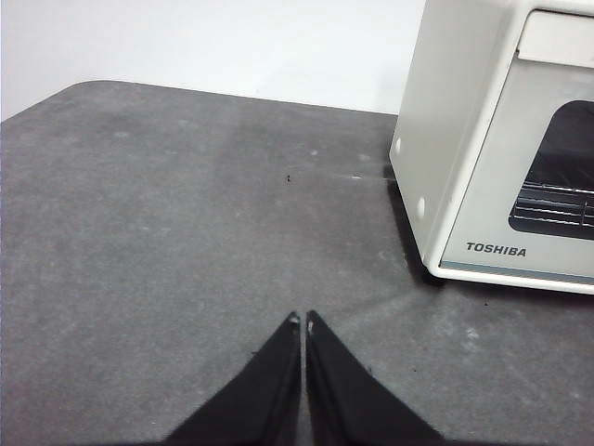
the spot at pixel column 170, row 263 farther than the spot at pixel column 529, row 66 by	10.3 centimetres
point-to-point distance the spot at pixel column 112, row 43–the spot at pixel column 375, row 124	42.0 centimetres
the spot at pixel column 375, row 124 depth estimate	64.0 centimetres
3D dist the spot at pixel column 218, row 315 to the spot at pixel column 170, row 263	6.8 centimetres
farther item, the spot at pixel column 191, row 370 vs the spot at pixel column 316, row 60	the spot at pixel column 316, row 60
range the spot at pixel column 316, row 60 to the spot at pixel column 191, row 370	53.3 centimetres
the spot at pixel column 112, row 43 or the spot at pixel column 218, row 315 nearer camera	the spot at pixel column 218, row 315
